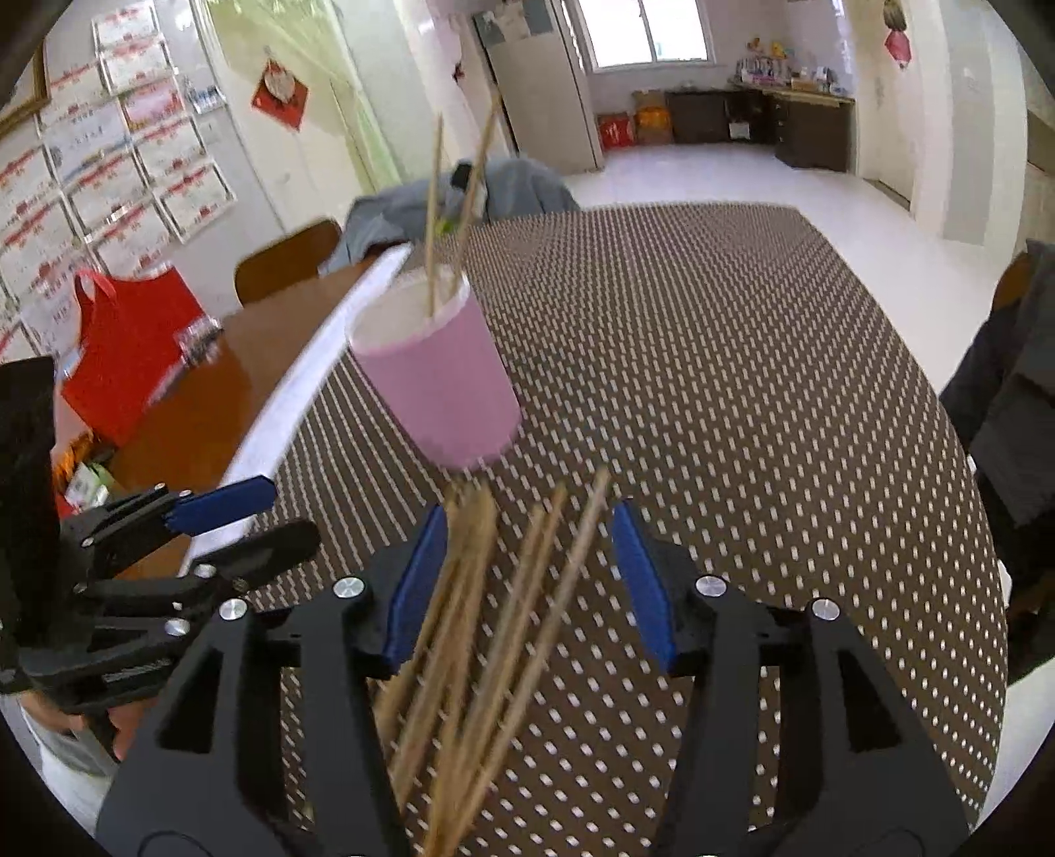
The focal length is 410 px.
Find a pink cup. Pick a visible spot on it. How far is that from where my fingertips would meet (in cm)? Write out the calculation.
Where the fingertips would meet: at (533, 522), depth: about 12.9 cm
Pink cup: at (442, 389), depth: about 23.5 cm
Ahead = object depth - fingertip depth = 23.5 - 12.9 = 10.6 cm
Right of the fingertips: about -5.2 cm
Down from the fingertips: about -4.8 cm
Distance = sqrt(ahead^2 + right^2 + down^2) = sqrt(10.6^2 + (-5.2)^2 + (-4.8)^2) = 12.7 cm
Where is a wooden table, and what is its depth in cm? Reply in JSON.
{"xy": [218, 389], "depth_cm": 48.9}
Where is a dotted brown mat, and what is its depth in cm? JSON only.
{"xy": [726, 370], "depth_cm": 28.0}
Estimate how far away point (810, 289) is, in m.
0.316
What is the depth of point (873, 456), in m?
0.196
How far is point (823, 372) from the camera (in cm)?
25.1
